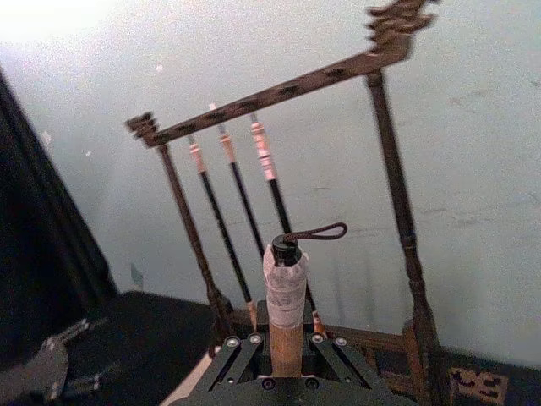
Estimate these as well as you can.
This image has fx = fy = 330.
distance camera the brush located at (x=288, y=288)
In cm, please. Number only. 10.9
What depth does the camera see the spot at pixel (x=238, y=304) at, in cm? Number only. 63.4
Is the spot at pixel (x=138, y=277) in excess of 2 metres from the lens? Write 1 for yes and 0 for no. 0
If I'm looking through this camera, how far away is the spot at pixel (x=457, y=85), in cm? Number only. 29.3
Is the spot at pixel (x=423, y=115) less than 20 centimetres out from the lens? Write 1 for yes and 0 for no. 0
